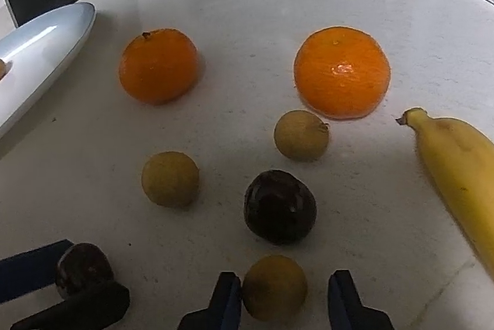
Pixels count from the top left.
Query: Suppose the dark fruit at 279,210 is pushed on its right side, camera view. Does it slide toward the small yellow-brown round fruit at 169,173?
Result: Yes.
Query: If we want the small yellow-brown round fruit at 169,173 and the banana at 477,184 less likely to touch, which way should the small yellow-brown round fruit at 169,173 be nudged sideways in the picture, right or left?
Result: Left.
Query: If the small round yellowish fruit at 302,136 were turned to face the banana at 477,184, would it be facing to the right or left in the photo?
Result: Right.
